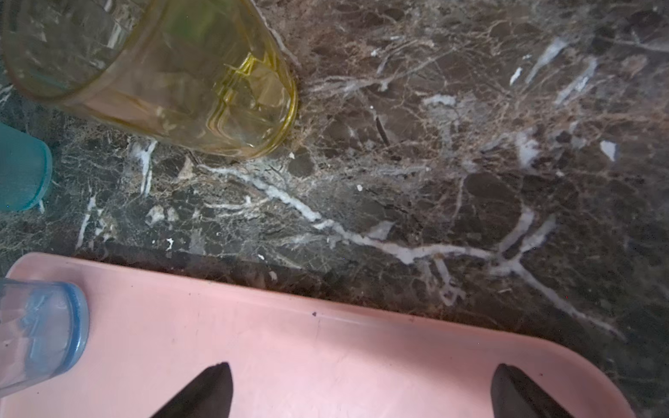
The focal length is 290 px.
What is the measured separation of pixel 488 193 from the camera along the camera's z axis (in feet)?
0.42

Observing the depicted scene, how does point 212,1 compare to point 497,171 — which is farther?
point 497,171

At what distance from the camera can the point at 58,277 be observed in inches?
8.99

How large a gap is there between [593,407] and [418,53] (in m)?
0.16

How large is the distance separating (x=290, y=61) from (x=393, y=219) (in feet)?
0.37

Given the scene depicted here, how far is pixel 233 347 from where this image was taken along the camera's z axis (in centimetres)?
16.5

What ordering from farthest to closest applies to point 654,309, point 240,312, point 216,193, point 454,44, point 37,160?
point 37,160 > point 216,193 > point 240,312 > point 454,44 > point 654,309

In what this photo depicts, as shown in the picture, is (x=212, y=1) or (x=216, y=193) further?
(x=216, y=193)

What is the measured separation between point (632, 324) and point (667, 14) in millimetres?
121

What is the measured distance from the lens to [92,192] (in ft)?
0.78

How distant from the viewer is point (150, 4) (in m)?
0.09

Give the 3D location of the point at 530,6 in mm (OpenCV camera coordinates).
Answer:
(94, -91, 133)

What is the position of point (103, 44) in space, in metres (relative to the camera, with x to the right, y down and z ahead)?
(-0.101, -0.068, 0.140)

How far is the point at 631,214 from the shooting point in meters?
0.11

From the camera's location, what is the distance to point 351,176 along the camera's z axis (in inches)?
6.14

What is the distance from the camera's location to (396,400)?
0.419ft

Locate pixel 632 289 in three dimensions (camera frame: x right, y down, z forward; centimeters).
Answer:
(11.8, 2.9, 10.3)

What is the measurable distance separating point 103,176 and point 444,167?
24.6 cm

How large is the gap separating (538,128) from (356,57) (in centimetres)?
10.1

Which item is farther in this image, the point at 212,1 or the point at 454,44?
the point at 454,44

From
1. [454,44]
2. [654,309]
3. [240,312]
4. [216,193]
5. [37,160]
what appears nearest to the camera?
[654,309]

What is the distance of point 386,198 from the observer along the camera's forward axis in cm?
14.7

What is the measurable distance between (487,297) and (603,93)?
0.10m
